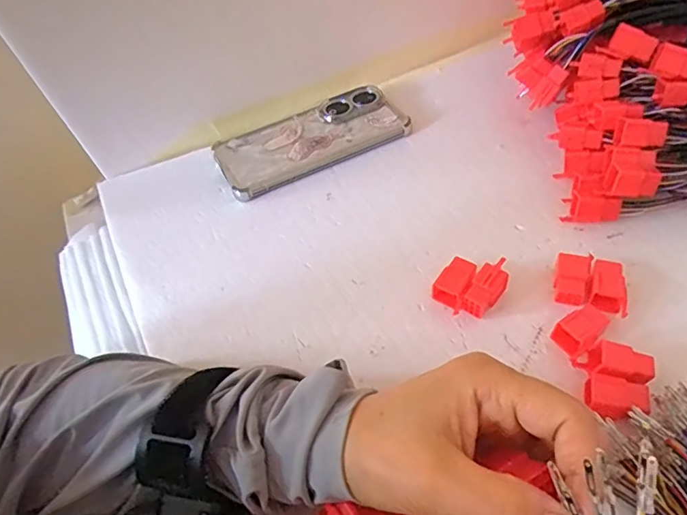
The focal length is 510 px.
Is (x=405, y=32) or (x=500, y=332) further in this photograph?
(x=405, y=32)

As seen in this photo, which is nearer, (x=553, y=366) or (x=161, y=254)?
(x=553, y=366)

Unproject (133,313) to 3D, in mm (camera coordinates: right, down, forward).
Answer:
(-150, 40, 377)

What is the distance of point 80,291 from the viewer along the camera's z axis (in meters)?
0.411

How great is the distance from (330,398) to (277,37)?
0.305 metres

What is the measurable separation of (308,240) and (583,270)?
0.195 meters

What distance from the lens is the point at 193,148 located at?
485mm

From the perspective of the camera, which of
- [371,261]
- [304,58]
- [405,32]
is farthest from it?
[405,32]

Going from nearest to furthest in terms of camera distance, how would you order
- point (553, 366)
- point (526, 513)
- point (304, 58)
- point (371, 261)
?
point (526, 513)
point (553, 366)
point (371, 261)
point (304, 58)

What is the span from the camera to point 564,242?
1.162 ft

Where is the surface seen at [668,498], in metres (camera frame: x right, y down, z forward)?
(0.156, 0.115, 0.236)

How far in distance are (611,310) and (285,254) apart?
224mm

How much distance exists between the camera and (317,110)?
475 mm

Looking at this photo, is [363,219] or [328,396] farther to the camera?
[363,219]

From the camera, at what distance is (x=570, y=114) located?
0.404m

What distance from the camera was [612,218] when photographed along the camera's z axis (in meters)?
0.352

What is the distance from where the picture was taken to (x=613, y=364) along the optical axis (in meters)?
0.270

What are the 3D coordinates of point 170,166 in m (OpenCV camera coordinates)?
(-0.155, -0.082, 0.473)

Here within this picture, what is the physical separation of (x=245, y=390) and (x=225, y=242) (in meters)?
0.182

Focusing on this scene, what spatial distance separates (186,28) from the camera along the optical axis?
33.2 cm

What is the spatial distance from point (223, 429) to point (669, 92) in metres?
0.373

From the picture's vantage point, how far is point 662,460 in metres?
0.242

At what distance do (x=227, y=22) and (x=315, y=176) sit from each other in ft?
0.438
